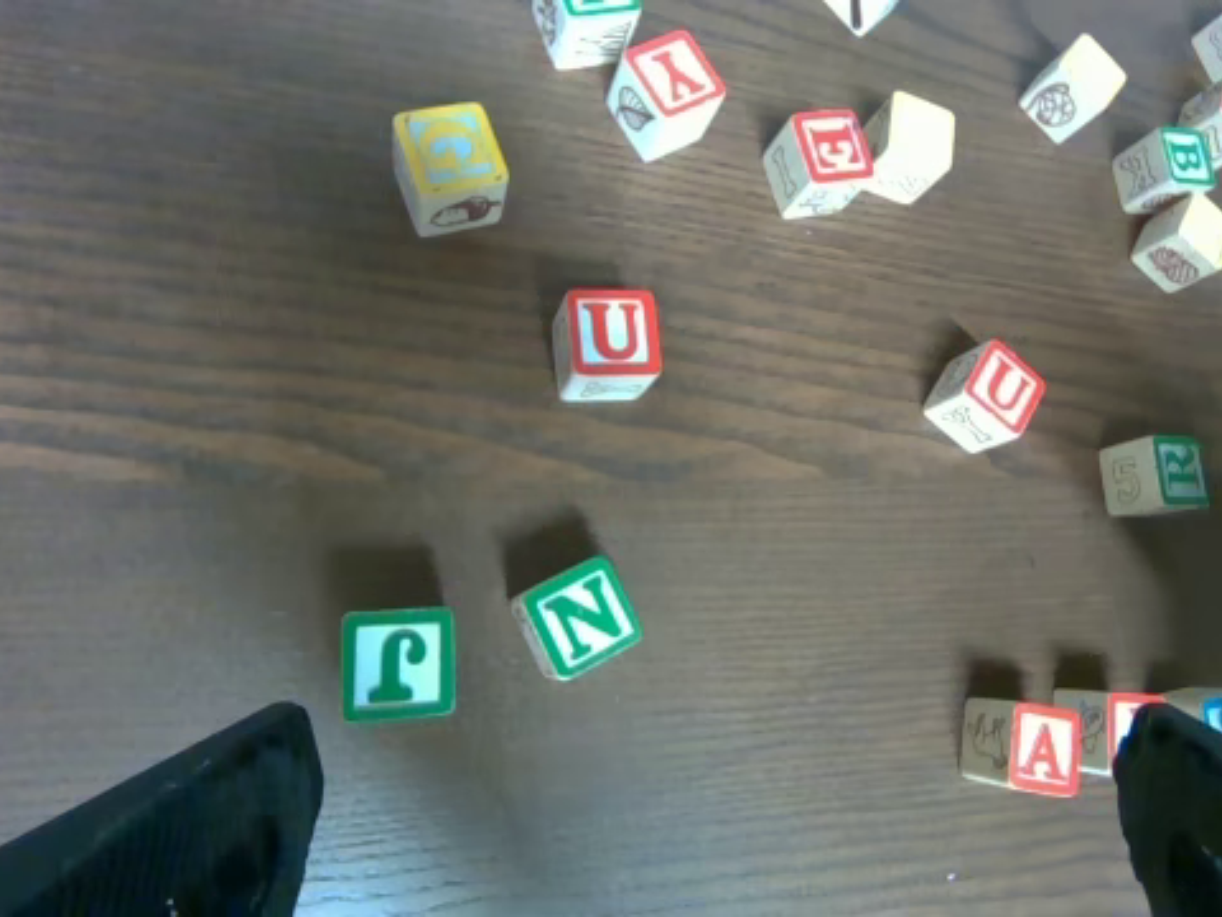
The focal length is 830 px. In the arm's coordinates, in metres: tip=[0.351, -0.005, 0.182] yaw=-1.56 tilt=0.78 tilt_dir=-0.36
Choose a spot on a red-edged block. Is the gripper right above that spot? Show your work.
Red-edged block: pixel (607, 327)
Going straight down, the gripper lands at: (504, 705)
Offset right in the picture ≈ 0.020 m
Offset up in the picture ≈ 0.122 m
Picture right, in the arm's axes = (cos(yaw), sin(yaw)) = (cos(-1.56), sin(-1.56)) = (0.011, -1.000)
Picture up, in the arm's axes = (-sin(yaw), cos(yaw)) = (1.000, 0.011)
Move = offset right · picture right + offset up · picture up = 0.020 · (0.011, -1.000) + 0.122 · (1.000, 0.011) = (0.122, -0.019) m
Target = tip + move = (0.351, -0.005) + (0.122, -0.019) = (0.473, -0.024) m
Length of the move = √(0.122² + (-0.019)²) = 0.123 m
Lined up (within 0.02 m)? 0.123 ≥ 0.02, so no
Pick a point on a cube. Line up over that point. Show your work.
Cube: pixel (668, 90)
Going straight down, the gripper lands at: (504, 705)
Offset right in the picture ≈ 0.038 m
Offset up in the picture ≈ 0.219 m
Picture right, in the arm's axes = (cos(yaw), sin(yaw)) = (cos(-1.56), sin(-1.56)) = (0.011, -1.000)
Picture up, in the arm's axes = (-sin(yaw), cos(yaw)) = (1.000, 0.011)
Move = offset right · picture right + offset up · picture up = 0.038 · (0.011, -1.000) + 0.219 · (1.000, 0.011) = (0.219, -0.036) m
Target = tip + move = (0.351, -0.005) + (0.219, -0.036) = (0.570, -0.041) m
Length of the move = √(0.219² + (-0.036)²) = 0.222 m
Lined up before the move (within 0.02 m)? 0.222 ≥ 0.02, so no
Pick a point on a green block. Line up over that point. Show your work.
Green block: pixel (579, 615)
Going straight down, the gripper lands at: (504, 705)
Offset right in the picture ≈ 0.017 m
Offset up in the picture ≈ 0.028 m
Picture right, in the arm's axes = (cos(yaw), sin(yaw)) = (cos(-1.56), sin(-1.56)) = (0.011, -1.000)
Picture up, in the arm's axes = (-sin(yaw), cos(yaw)) = (1.000, 0.011)
Move = offset right · picture right + offset up · picture up = 0.017 · (0.011, -1.000) + 0.028 · (1.000, 0.011) = (0.028, -0.017) m
Target = tip + move = (0.351, -0.005) + (0.028, -0.017) = (0.379, -0.022) m
Length of the move = √(0.028² + (-0.017)²) = 0.033 m
Lined up before the move (within 0.02 m)? 0.033 ≥ 0.02, so no
